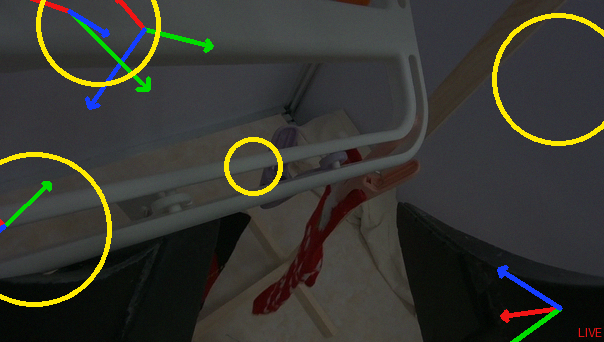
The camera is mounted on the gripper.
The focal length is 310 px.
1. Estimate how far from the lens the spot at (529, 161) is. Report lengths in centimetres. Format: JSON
{"result_cm": 51}
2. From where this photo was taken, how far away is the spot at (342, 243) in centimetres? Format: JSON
{"result_cm": 65}
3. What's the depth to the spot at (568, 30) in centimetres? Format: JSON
{"result_cm": 43}
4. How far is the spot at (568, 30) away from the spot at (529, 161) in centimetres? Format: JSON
{"result_cm": 20}
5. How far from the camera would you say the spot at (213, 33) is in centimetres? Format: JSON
{"result_cm": 9}
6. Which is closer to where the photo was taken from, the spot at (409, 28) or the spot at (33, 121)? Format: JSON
{"result": "spot at (409, 28)"}
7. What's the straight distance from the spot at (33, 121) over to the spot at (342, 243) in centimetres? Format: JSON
{"result_cm": 56}
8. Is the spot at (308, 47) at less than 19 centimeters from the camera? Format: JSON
{"result": true}
